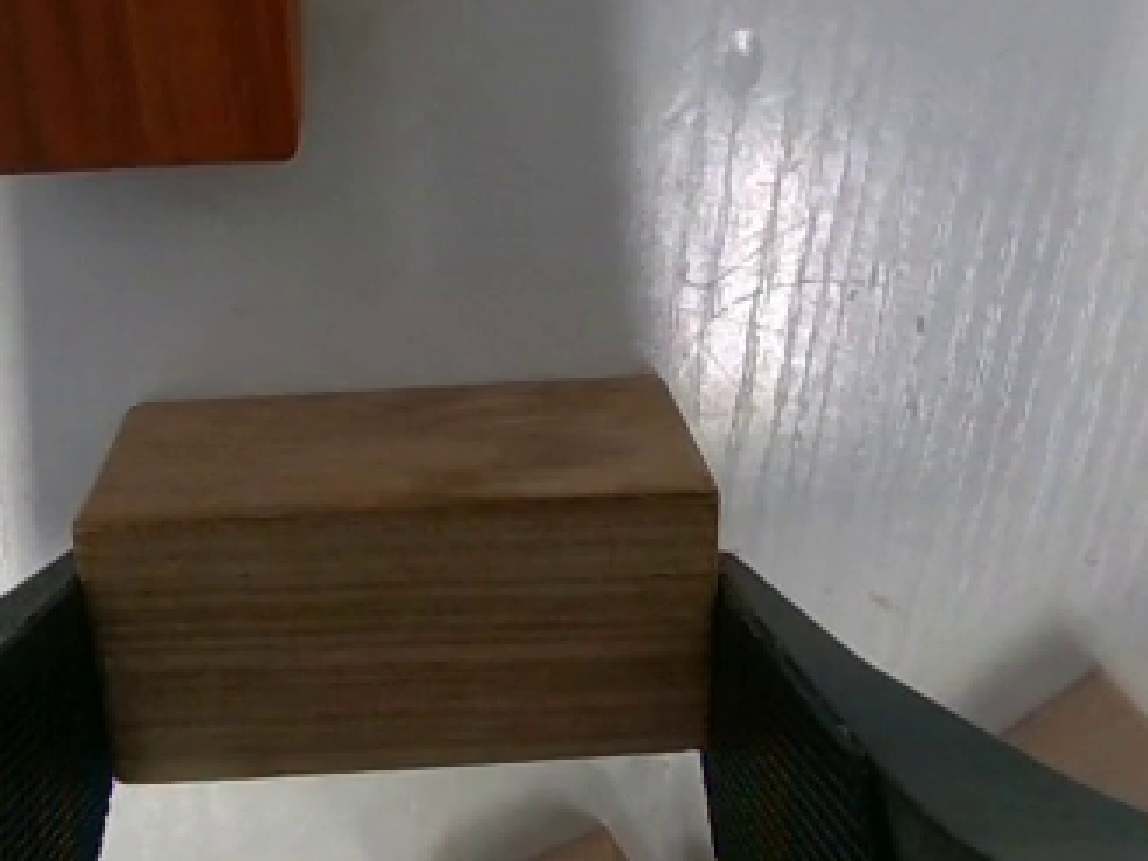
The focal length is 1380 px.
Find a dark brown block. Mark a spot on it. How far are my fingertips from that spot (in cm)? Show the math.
Where the fingertips would meet: pixel (412, 578), depth: about 14.9 cm
Dark brown block: pixel (421, 579), depth: about 13.1 cm
Forward = object depth - fingertip depth = 13.1 - 14.9 = -1.8 cm
Right of the fingertips: about 0.2 cm
Down from the fingertips: about -0.2 cm
Straight-line distance = sqrt(forward^2 + right^2 + down^2) = sqrt((-1.8)^2 + 0.2^2 + (-0.2)^2) = 1.8 cm
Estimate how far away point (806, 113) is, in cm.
14.3
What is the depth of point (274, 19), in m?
0.12
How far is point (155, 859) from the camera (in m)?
0.17
